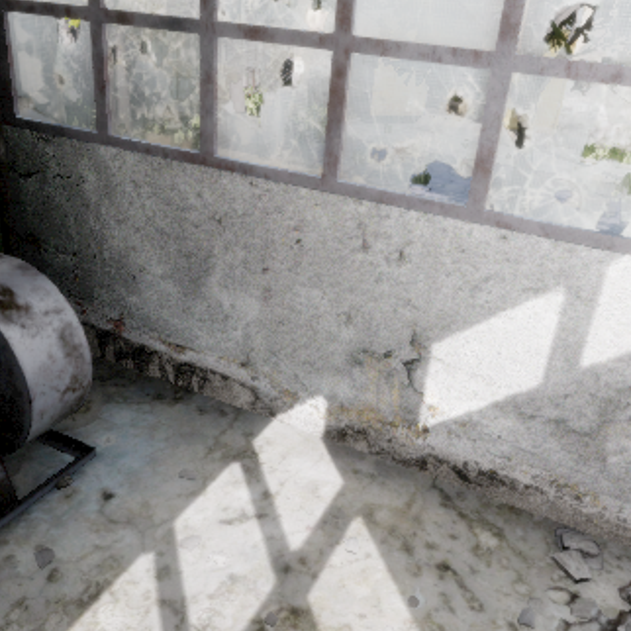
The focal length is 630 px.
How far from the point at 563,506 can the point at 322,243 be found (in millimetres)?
3249

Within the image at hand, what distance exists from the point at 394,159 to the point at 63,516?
17008 mm

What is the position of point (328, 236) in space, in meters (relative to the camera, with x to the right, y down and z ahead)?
(0.12, -0.73, 5.73)

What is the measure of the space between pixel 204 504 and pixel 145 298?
2.50 meters

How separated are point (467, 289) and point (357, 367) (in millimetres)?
1398

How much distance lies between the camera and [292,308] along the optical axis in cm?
620

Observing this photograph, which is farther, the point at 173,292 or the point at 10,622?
the point at 173,292

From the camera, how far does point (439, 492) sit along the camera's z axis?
6.00 m

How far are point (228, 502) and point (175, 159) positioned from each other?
332 centimetres

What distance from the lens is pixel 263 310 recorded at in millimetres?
6372

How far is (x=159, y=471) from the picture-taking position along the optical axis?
5.99 meters

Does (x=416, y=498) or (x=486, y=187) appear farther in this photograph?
(x=416, y=498)

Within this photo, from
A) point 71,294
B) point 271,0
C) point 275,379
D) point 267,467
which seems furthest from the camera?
point 271,0

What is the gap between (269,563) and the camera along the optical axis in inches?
201

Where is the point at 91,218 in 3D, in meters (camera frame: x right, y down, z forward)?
(-2.47, -1.08, 6.96)

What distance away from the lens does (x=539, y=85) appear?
9.77 metres

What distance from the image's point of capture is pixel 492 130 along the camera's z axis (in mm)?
4794

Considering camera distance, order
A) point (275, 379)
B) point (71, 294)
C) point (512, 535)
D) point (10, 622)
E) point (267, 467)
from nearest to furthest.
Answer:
point (10, 622), point (512, 535), point (267, 467), point (275, 379), point (71, 294)

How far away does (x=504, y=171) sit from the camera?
2004 cm

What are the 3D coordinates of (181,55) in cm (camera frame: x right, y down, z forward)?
(-490, -954, 2293)

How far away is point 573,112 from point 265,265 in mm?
22731

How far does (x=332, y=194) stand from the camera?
18.2 ft

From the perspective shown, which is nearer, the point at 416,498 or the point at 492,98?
the point at 492,98
